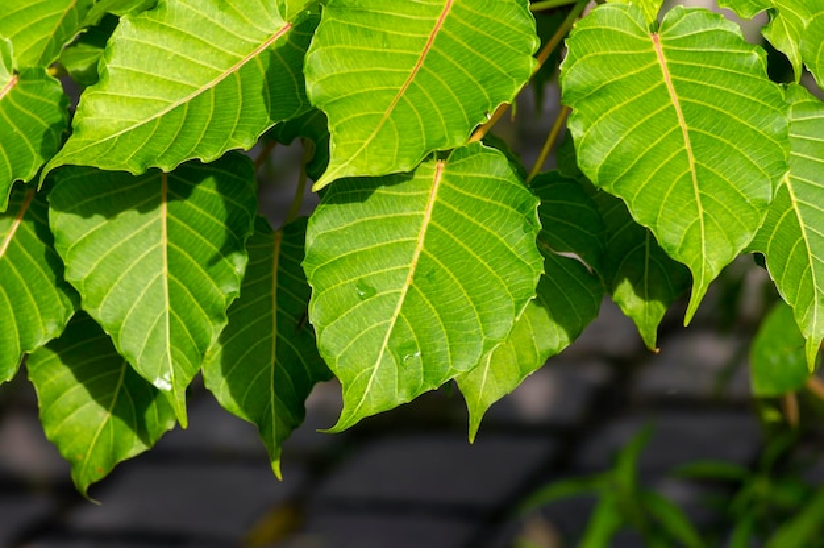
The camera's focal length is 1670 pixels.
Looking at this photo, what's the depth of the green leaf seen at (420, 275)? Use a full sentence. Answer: Measured from the camera, the green leaf seen at (420, 275) is 57.1 cm away.
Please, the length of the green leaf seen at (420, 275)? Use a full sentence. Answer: Measured along its longest side, the green leaf seen at (420, 275) is about 10.9 cm.
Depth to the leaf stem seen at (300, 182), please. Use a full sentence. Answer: From where the picture was taken, the leaf stem seen at (300, 182) is about 66.4 cm away.
